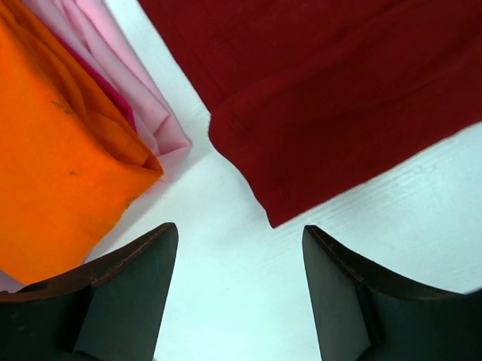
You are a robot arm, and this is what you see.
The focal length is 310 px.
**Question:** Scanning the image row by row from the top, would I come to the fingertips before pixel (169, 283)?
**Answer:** yes

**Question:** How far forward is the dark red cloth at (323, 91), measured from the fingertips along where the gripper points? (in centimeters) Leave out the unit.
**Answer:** 8.8

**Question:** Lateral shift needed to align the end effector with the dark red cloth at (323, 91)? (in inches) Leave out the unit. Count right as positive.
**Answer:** 2.0

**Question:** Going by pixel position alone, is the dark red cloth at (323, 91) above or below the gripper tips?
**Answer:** above

